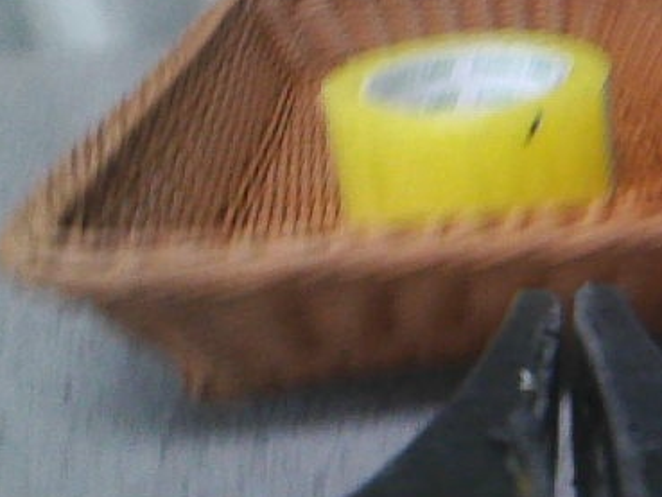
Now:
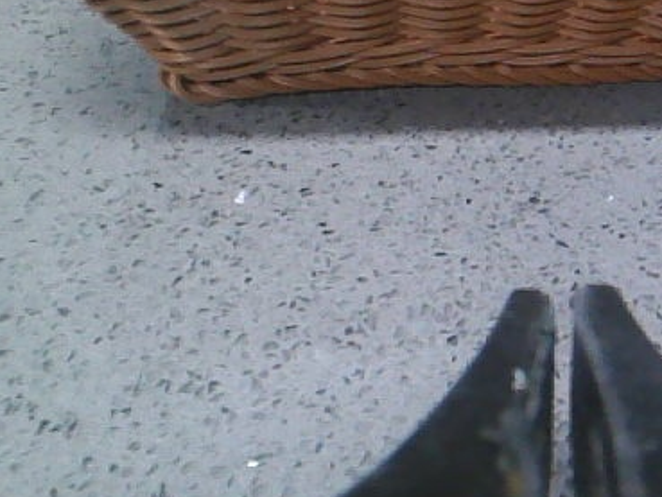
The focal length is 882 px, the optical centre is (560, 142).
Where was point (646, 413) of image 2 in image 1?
on the gripper
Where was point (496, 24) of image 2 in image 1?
[482, 312]
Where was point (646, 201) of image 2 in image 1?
hidden
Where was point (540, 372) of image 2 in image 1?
on the gripper
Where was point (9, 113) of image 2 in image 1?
[49, 431]
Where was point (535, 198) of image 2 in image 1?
hidden
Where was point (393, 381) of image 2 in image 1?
out of view
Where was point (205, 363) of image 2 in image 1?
out of view
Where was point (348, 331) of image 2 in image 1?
out of view
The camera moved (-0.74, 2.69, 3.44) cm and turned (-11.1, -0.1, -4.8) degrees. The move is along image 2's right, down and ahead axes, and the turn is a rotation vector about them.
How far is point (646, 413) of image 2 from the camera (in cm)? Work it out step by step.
In image 1: it moves with the camera, so can't triangulate
Depth by eye ~ 8.0 cm
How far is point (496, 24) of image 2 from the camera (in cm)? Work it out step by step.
In image 1: (482, 312)
Lens distortion: small
With the camera's turn undone = (482, 312) rotated by (11.1, 0.1, 4.8) degrees = (478, 132)
Shift in y = 132 - 24 = 108 px
Pixels from centre = 132 - 142 = -10 px
Depth = (focal length * move down - pixels from centre * move ahead) / shift = (882 * 2.69 - (-10) * 3.44) / 108 = (2372.58 - (-34.4)) / 108 = 2406.98 / 108 = 22.3 cm
